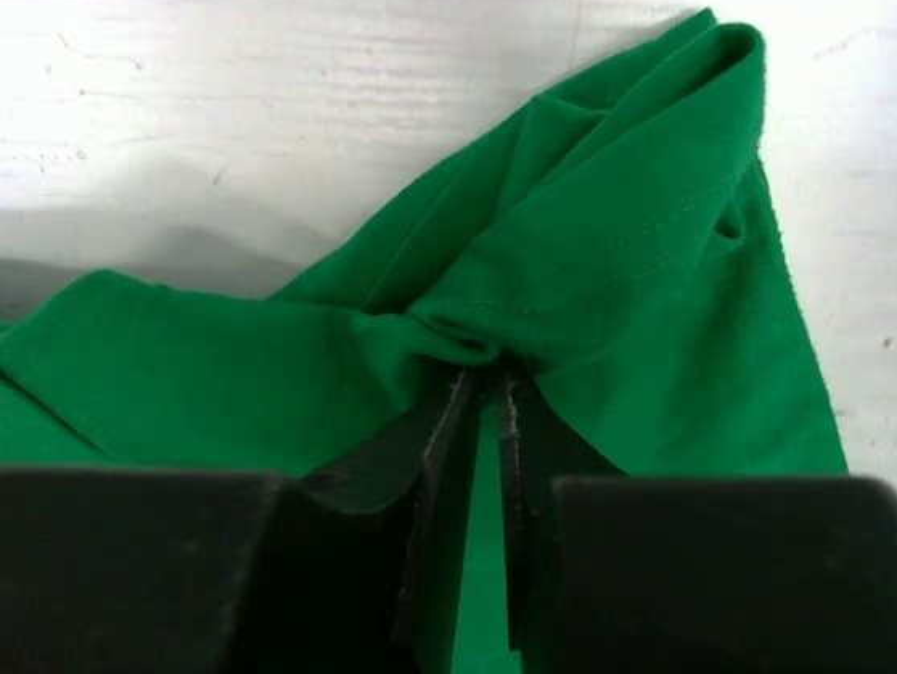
[request] Sideways move to line up with the green cloth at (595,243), please. In millimetres, please. Just the number. Positive means right.
[reply] 23
[request] Please tell me the depth of the green cloth as seen from the camera. In millimetres, please. Just the number.
[reply] 135
